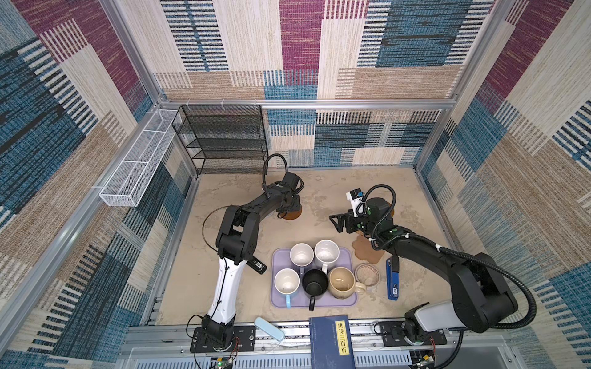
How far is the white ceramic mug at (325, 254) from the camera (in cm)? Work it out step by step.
Actual size ~ 11.3 cm
Edge pixels: (318, 268), (332, 240)
Apparent size = sqrt((332 - 318)**2 + (268 - 240)**2) = 31 px
Focal length ~ 230 px
Distance from the camera = focal length * actual size / apparent size = 230 * 11.3 / 31 = 83.8 cm
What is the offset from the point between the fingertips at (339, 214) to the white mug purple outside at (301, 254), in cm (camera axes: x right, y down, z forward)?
-14.4, 15.5, 0.2
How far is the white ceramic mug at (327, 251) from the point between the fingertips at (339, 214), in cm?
15.4
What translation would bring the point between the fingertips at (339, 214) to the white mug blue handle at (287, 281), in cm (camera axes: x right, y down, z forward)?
-19.8, 23.9, -4.5
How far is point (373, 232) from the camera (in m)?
0.687
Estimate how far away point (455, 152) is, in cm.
97.8
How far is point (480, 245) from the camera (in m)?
0.852
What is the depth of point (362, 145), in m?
1.168
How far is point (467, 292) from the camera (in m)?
0.438
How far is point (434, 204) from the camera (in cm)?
113.0
